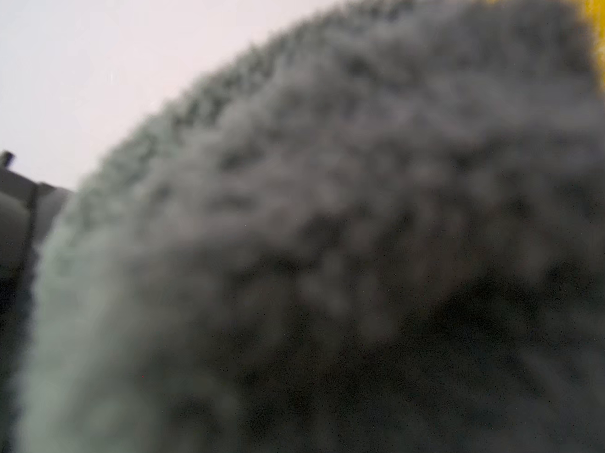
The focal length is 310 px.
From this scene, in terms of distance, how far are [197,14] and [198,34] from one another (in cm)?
1.8

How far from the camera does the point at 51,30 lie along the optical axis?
364mm

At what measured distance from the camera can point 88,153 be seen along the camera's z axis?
448 mm

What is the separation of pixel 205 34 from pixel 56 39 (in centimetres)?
18.1

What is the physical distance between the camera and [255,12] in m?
0.373

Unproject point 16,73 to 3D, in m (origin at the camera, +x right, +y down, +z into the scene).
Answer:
(-0.361, -0.179, 0.382)

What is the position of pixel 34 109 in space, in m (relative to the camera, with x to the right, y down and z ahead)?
(-0.362, -0.146, 0.407)

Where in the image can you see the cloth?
[365, 253]

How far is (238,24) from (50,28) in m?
0.222

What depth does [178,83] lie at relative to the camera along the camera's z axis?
0.401 meters

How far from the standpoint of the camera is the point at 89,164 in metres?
0.458

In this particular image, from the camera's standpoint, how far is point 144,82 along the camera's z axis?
399 millimetres

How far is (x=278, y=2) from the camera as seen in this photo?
1.218ft

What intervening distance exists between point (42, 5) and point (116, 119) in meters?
0.127

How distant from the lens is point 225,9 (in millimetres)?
371
